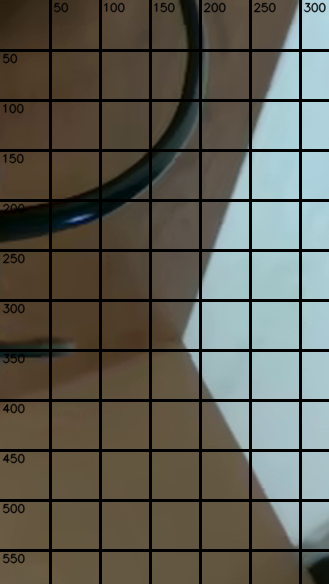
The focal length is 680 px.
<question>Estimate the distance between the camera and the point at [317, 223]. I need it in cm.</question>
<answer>67.4 centimetres</answer>
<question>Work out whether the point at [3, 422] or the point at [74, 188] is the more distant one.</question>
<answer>the point at [3, 422]</answer>
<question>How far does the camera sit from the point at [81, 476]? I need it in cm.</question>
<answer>102.1 centimetres</answer>
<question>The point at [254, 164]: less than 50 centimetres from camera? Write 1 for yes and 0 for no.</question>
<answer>0</answer>
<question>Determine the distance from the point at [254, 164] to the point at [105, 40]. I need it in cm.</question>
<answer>27.2 centimetres</answer>
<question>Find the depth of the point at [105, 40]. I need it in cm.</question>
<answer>52.7 centimetres</answer>
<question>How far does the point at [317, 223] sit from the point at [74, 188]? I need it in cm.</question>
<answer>24.7 centimetres</answer>
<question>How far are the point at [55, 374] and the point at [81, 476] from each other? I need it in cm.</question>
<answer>15.4 centimetres</answer>
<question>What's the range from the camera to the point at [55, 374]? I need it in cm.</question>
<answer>104.9 centimetres</answer>
